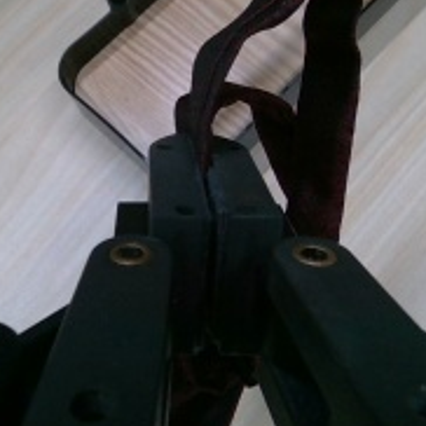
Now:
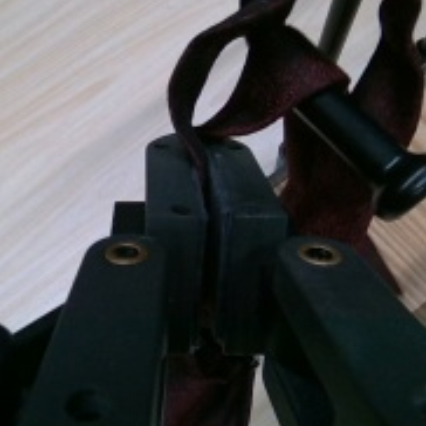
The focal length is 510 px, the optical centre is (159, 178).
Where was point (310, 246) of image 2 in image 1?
on the gripper
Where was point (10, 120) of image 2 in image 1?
out of view
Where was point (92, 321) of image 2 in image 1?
on the gripper
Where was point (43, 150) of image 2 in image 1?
out of view
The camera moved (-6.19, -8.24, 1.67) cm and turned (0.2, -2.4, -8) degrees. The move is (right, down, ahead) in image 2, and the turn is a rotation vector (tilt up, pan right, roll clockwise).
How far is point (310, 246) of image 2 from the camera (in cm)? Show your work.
Same point in image 1: it moves with the camera, so can't triangulate
Depth by eye ≈ 7.8 cm
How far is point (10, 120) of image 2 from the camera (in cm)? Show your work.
Same point in image 1: out of view, so can't triangulate
Depth by eye ≈ 31.9 cm
